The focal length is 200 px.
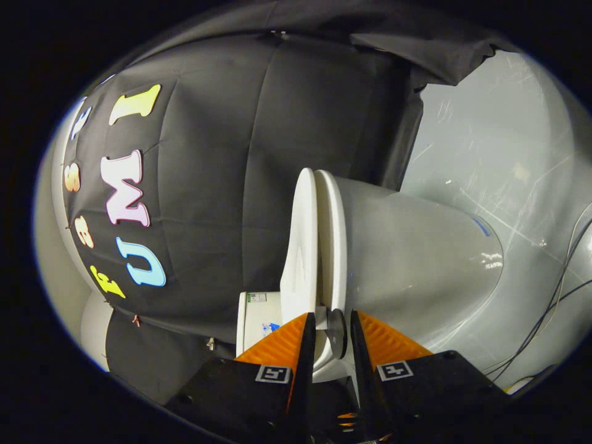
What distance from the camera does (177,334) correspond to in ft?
3.491

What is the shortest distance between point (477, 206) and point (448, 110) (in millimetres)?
371

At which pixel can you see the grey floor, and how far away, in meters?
(485, 160), 0.287 meters

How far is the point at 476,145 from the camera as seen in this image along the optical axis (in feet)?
1.019

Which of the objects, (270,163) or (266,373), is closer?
(266,373)

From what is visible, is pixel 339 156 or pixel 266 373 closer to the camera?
pixel 266 373

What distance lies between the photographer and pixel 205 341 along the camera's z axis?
1.103m

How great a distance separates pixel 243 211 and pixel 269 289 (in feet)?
1.510

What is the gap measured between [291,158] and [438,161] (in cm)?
46.6

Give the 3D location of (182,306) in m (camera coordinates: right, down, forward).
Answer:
(-0.693, 0.538, 0.950)

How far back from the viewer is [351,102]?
1.820ft

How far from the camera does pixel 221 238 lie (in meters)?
0.771

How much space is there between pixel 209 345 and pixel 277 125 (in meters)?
1.484

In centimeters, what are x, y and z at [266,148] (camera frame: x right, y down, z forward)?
(-10.6, -27.5, 62.6)

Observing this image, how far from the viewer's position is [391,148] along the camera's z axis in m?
0.643

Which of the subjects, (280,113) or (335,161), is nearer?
(280,113)

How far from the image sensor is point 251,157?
63.6 cm

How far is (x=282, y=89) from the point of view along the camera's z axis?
52.5 centimetres
